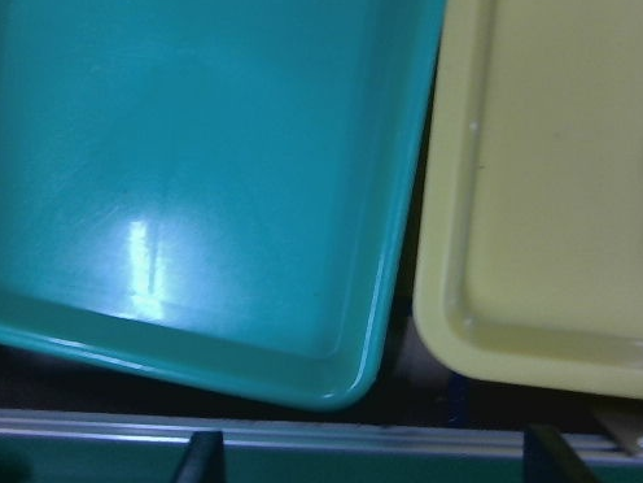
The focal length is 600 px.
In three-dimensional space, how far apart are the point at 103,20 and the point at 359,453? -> The distance is about 252 millimetres.
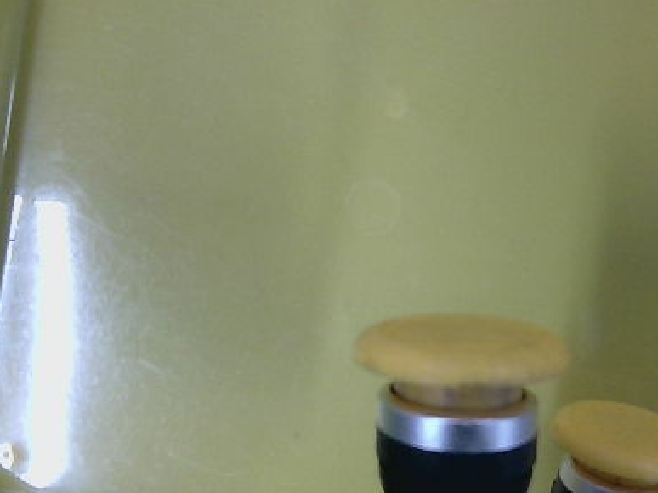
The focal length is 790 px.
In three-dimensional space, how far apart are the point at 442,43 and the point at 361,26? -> The distance is about 23 millimetres.
